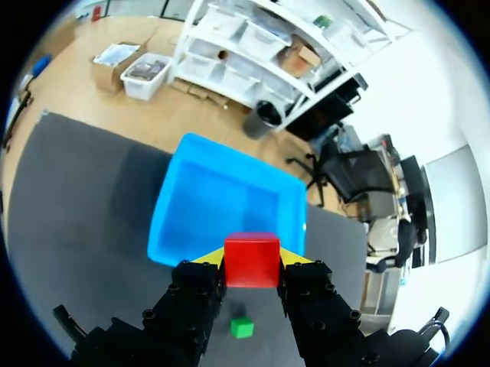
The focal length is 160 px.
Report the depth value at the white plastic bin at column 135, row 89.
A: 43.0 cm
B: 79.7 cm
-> B
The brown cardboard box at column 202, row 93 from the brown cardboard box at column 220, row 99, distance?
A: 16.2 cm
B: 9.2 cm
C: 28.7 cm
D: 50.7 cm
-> A
